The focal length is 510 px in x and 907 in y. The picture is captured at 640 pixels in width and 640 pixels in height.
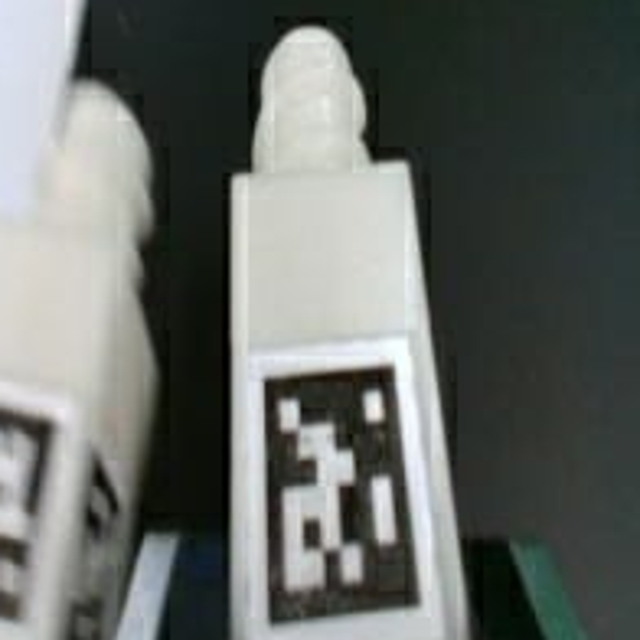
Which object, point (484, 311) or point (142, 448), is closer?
point (142, 448)

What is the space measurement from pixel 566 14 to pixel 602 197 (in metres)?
0.046

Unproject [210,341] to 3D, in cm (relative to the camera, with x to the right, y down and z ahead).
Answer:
(-2.9, 0.3, 13.6)

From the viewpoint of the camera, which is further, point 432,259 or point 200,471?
point 432,259

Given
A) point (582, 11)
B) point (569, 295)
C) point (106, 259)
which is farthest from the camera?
point (582, 11)

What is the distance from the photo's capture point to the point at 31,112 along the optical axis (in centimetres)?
15.6

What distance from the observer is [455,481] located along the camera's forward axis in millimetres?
129

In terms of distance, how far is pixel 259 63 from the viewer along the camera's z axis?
0.167 meters

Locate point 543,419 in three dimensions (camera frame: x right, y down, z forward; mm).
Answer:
(58, 14, 136)

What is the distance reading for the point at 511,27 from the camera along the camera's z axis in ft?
0.583

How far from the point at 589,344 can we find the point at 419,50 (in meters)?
0.074

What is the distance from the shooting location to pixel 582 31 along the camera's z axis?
7.06 inches

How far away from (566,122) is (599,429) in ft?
0.196

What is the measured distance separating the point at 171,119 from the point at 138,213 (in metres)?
0.040

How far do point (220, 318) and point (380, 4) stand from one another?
8.7cm

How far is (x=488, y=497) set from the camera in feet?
0.421

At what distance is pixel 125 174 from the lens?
121 mm

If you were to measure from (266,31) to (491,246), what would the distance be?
3.25 inches

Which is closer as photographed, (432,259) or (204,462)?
(204,462)

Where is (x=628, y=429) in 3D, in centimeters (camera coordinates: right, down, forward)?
(8.0, 1.6, 13.6)

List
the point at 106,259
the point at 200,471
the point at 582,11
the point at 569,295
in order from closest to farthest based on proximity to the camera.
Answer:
1. the point at 106,259
2. the point at 200,471
3. the point at 569,295
4. the point at 582,11

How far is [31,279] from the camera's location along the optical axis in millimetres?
100

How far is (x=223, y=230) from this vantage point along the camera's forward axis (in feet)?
0.480
